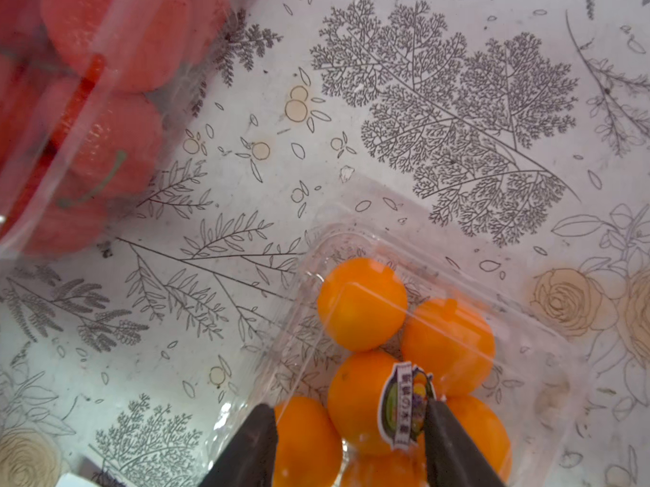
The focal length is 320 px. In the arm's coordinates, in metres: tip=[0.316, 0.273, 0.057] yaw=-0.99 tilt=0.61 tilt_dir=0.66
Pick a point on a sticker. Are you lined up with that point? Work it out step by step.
Sticker: at (403, 406)
Going straight down, the gripper lands at: (350, 413)
Error right in the picture ≈ 0.015 m
Error up in the picture ≈ 0.005 m
Picture right, in the arm's axes = (cos(yaw), sin(yaw)) = (cos(-0.99), sin(-0.99)) = (0.549, -0.836)
Picture up, in the arm's axes = (-sin(yaw), cos(yaw)) = (0.836, 0.549)
Move = error right × picture right + error up × picture up = 0.015 × (0.549, -0.836) + 0.005 × (0.836, 0.549) = (0.012, -0.010) m
New position = tip + move = (0.316, 0.273) + (0.012, -0.010) = (0.328, 0.263) m
Length of the move = √(0.012² + (-0.010)²) = 0.016 m
Lined up (within 0.02 m)? 0.016 < 0.02, so yes
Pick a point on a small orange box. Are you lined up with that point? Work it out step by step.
Small orange box: at (448, 339)
Going straight down, the gripper lands at: (350, 413)
Error right in the picture ≈ 0.034 m
Error up in the picture ≈ 0.022 m
Picture right, in the arm's axes = (cos(yaw), sin(yaw)) = (cos(-0.99), sin(-0.99)) = (0.549, -0.836)
Picture up, in the arm's axes = (-sin(yaw), cos(yaw)) = (0.836, 0.549)
Move = error right × picture right + error up × picture up = 0.034 × (0.549, -0.836) + 0.022 × (0.836, 0.549) = (0.037, -0.016) m
New position = tip + move = (0.316, 0.273) + (0.037, -0.016) = (0.353, 0.257) m
Length of the move = √(0.037² + (-0.016)²) = 0.040 m
Lined up (within 0.02 m)? 0.040 ≥ 0.02, so no
